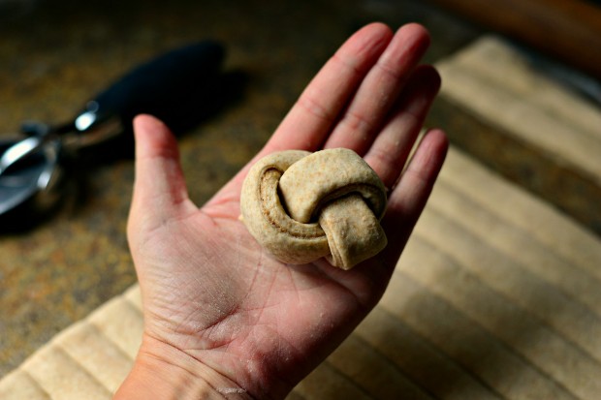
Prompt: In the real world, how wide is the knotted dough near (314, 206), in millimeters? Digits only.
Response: 62

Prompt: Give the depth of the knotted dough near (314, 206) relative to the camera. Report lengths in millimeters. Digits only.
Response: 376

